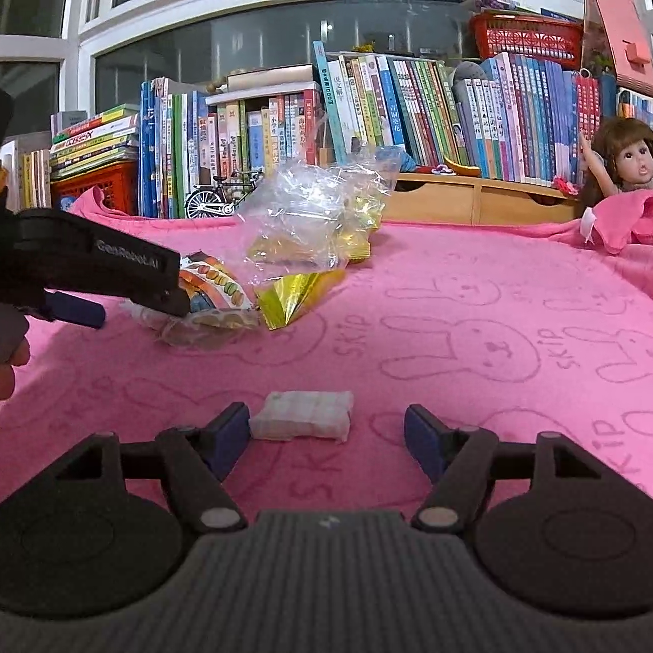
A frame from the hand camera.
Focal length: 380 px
Scanning the image column by column from left to right, which do you reach first, the doll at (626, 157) or the yellow foil wrapper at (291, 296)?
The yellow foil wrapper

Suppose a haze effect is added that grows stronger toward the top of the picture; which of the doll or the yellow foil wrapper looks hazier?
The doll

Taking image rows numbered from the bottom, is the row of the yellow foil wrapper minus the row of the doll negative or positive?
Negative

Between the claim that the doll is further left than the yellow foil wrapper and the claim that the yellow foil wrapper is further left than the doll, which is mistaken, the second claim or the first claim?
The first claim

Suppose a sheet of paper hides the photo's right half. Would most of the pink cloth at (501, 332) be hidden?
Yes

